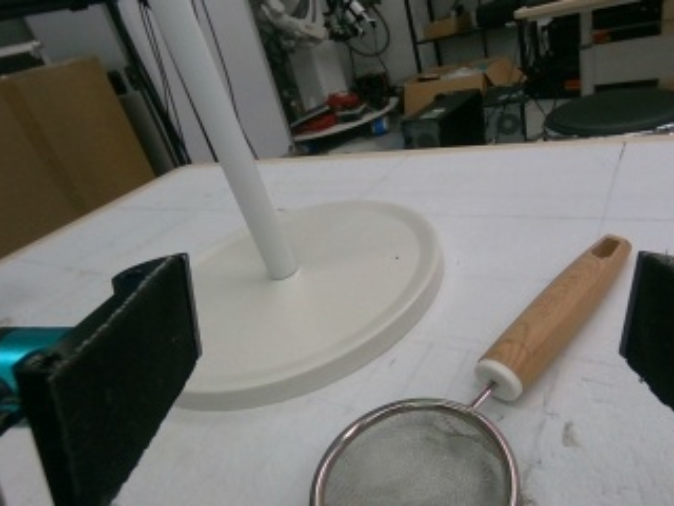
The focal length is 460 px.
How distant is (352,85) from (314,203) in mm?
3321

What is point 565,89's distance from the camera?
2.617 metres

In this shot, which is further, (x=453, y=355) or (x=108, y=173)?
(x=108, y=173)

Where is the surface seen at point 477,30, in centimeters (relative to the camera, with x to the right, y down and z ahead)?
(91.1, -144.3, 291.4)

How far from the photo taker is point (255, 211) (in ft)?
0.906

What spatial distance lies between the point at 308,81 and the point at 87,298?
3.027 metres

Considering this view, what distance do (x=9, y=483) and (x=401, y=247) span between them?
23.5 centimetres

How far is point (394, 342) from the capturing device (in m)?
0.230

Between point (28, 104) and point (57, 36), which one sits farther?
point (57, 36)

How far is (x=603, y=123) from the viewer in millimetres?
963

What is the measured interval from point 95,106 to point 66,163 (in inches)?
10.95

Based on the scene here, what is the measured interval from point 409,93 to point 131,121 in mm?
1535

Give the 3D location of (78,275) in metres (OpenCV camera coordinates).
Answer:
(-0.242, 0.021, 0.442)

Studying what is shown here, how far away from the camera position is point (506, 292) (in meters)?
0.241

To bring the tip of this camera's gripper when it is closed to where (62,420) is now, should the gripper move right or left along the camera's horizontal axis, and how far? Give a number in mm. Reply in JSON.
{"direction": "left", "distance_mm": 49}

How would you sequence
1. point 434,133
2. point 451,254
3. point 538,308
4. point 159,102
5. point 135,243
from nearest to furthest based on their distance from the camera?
1. point 538,308
2. point 451,254
3. point 135,243
4. point 159,102
5. point 434,133

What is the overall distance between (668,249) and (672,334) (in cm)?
20.2

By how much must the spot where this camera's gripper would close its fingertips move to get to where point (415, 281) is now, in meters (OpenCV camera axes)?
(0.029, 0.009, 0.138)

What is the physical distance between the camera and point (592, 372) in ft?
0.596

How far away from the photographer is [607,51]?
1.645 m

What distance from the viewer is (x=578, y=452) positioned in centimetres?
15.5

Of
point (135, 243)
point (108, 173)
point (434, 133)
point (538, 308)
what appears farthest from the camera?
point (108, 173)

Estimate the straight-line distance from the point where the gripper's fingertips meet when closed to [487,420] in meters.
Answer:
0.085

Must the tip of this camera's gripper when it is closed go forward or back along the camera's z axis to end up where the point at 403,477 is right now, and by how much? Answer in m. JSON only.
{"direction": "forward", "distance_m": 0.055}

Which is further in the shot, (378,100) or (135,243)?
(378,100)

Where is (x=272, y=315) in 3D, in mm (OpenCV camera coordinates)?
(-36, 35, 263)

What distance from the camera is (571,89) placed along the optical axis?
259.6 centimetres
